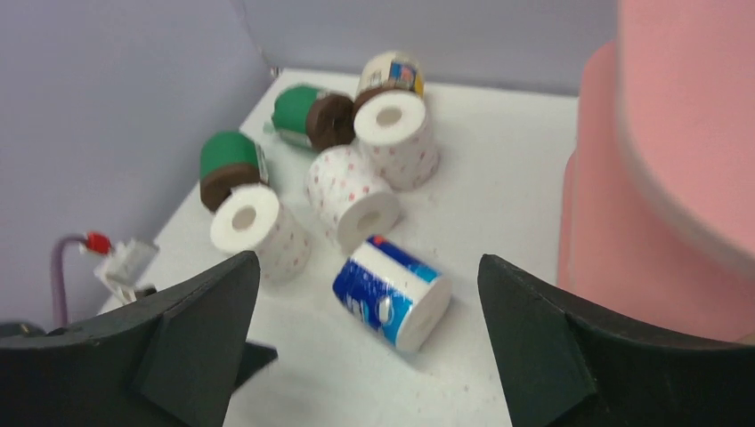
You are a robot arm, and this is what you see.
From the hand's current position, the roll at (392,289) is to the right.
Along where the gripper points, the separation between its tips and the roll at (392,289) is 13.3 cm.
